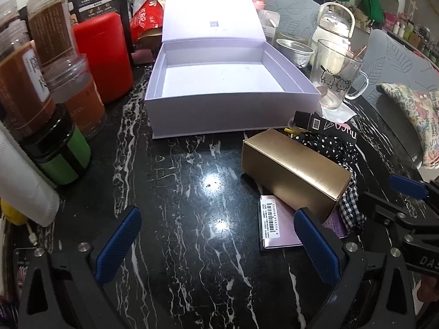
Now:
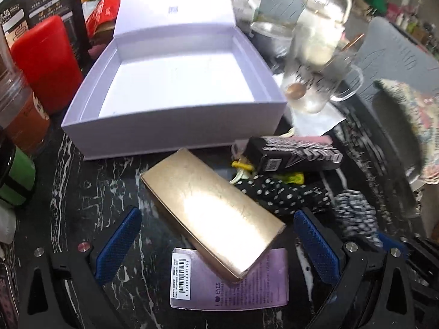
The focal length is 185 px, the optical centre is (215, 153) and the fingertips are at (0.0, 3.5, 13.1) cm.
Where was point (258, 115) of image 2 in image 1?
[301, 103]
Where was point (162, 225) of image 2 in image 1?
[242, 184]
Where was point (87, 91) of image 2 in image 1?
[156, 79]
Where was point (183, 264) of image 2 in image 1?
[270, 207]
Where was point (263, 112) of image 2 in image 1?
[302, 101]
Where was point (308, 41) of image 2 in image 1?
[329, 53]
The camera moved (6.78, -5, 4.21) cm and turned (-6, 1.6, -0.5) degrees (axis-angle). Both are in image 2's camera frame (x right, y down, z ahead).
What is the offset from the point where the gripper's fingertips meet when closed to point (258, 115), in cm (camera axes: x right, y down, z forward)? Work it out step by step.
Match in image 1: (301, 103)
Lens distortion: too large to triangulate
Estimated depth ~ 16.5 cm
Right of the camera ~ 4.0 cm
Down from the camera ~ -3.5 cm
Offset = (right, down, depth) - fingertips = (4.0, -3.5, 16.5) - (0.0, 3.5, 13.1) = (4.0, -7.0, 3.4) cm
Between the fingers? no
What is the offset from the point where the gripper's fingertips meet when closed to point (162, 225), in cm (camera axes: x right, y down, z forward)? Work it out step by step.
Match in image 1: (242, 184)
Lens distortion: too large to triangulate
Estimated depth ~ 14.7 cm
Right of the camera ~ -4.6 cm
Down from the camera ~ 6.2 cm
Offset = (right, down, depth) - fingertips = (-4.6, 6.2, 14.7) - (0.0, 3.5, 13.1) = (-4.6, 2.7, 1.6) cm
Between the fingers? no
